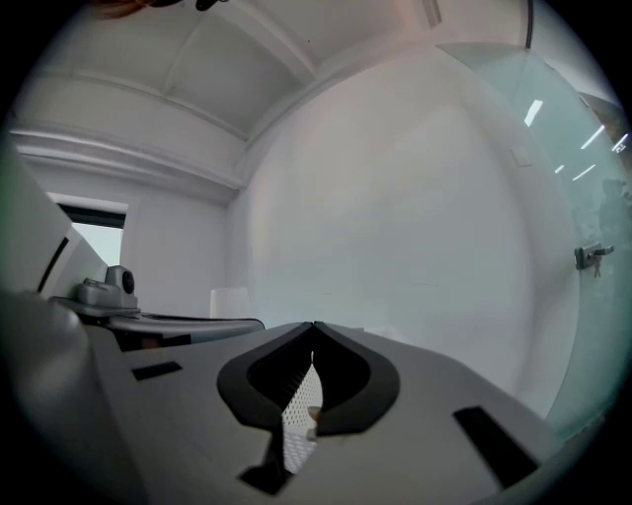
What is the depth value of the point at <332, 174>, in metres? That's 0.768 metres.
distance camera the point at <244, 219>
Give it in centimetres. The point at <244, 219> sits about 129.0 centimetres away.
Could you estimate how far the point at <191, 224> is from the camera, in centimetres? Approximately 127.9 centimetres.
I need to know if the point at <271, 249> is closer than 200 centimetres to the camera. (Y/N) Y
